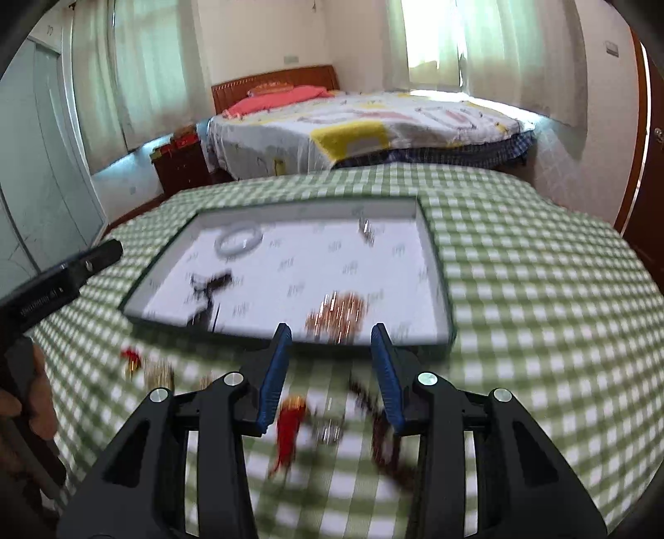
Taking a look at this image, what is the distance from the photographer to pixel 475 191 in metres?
0.383

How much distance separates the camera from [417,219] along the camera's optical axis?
1.004ft

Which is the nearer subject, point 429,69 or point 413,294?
point 413,294

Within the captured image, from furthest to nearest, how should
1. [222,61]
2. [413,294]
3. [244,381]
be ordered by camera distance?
[222,61] → [413,294] → [244,381]

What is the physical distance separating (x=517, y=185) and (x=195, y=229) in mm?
636

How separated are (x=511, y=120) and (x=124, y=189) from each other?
10.318ft

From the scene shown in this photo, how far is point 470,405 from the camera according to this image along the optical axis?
0.065 m

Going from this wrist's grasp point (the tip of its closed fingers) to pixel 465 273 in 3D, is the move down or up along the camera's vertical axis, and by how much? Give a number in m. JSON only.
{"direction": "up", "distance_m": 0.031}

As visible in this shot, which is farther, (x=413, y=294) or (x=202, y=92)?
(x=202, y=92)

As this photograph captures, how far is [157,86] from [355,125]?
7.425 ft

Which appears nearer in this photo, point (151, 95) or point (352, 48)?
point (151, 95)

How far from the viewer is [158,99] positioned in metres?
1.541

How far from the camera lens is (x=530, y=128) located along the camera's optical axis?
98.5 centimetres

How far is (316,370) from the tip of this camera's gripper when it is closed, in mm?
72

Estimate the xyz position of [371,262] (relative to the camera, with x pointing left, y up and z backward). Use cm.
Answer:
(-4.2, 0.6, -26.9)

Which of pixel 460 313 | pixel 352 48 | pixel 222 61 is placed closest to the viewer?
pixel 460 313

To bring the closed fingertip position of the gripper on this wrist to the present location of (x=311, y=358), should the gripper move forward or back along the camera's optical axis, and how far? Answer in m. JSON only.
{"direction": "forward", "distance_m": 0.059}

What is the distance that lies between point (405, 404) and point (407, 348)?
9.4 cm

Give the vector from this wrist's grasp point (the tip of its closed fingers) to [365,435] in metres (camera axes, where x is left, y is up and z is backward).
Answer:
(-0.021, -0.075, -0.013)

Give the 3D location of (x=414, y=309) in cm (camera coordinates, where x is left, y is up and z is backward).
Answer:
(-7.3, -3.7, -21.6)

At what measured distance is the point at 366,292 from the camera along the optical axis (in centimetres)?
23.9

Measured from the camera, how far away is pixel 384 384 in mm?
84

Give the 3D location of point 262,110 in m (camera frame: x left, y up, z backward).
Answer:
(0.564, 1.279, -1.734)

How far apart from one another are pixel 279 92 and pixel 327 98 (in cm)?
43.2

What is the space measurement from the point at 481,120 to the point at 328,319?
123.0cm

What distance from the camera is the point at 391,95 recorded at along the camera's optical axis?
1.488m

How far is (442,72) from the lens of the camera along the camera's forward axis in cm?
125.1
